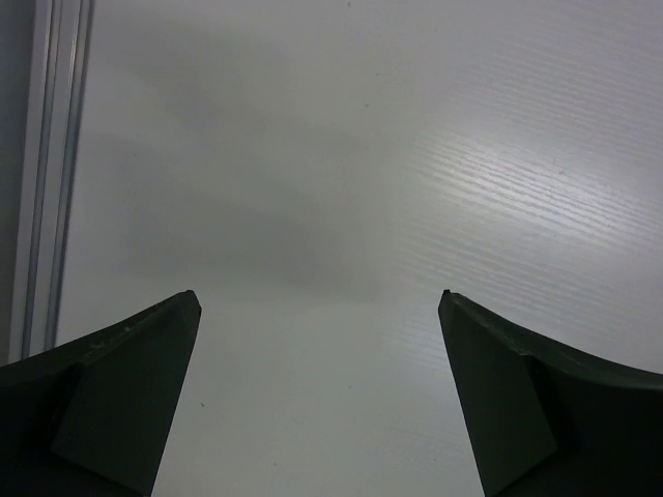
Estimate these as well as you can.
depth from camera for the surface at (82,44)
(in centimetres) Number only.
22.9
The surface at (201,51) is less than 40 cm from camera, true?
Yes
What is the Euclidean distance between the surface at (201,51) and the surface at (353,397)? (in centimetres) Number only.
23.5
Can you estimate how far the surface at (240,20) is from the surface at (75,144)? (in centimetres) Number only.
12.5
If you stretched a string from the surface at (255,129) straight to the surface at (77,89), how long would it be? (in centimetres) Number only.
10.8
